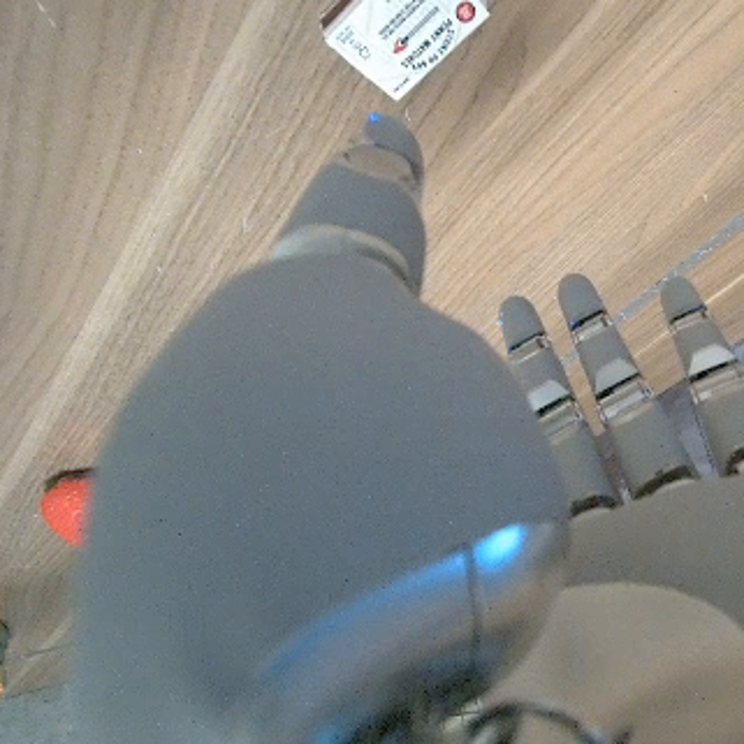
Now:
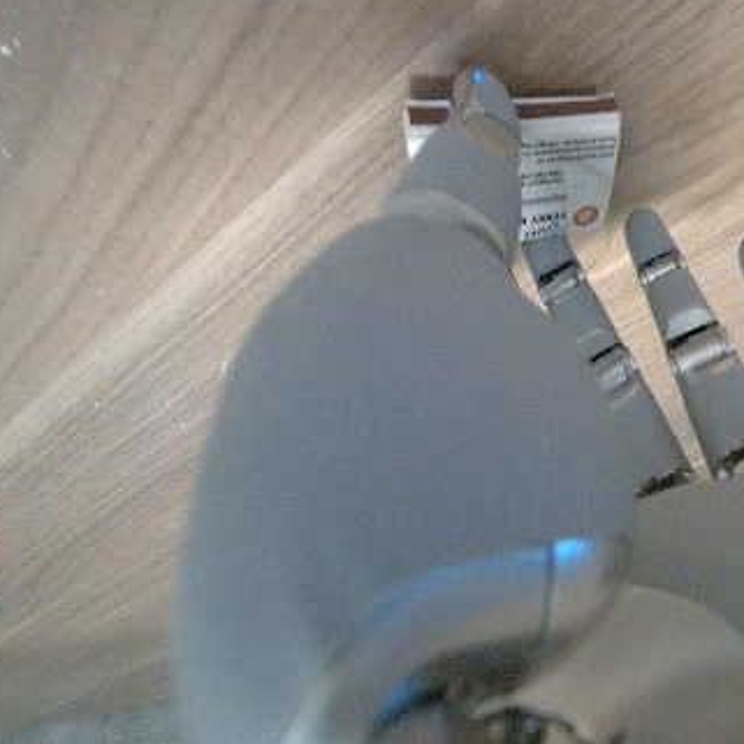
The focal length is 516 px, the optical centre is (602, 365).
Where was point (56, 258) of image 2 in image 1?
[104, 120]
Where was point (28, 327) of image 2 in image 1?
[97, 192]
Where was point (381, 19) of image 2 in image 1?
out of view
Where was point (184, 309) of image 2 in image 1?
[202, 163]
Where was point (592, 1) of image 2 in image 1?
out of view
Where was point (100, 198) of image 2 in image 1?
[122, 57]
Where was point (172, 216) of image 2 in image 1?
[175, 69]
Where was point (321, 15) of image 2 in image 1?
out of view
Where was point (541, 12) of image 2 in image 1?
out of view
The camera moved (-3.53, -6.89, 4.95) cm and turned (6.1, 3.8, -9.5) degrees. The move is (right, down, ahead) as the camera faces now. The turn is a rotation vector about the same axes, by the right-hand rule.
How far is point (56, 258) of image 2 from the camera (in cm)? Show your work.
In image 1: (104, 120)
Lens distortion: small, but non-square pixels can throw off triangulation
Depth ≈ 14.4 cm
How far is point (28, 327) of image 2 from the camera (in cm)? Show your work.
In image 1: (97, 192)
Lens distortion: small, but non-square pixels can throw off triangulation
Depth ≈ 16.1 cm
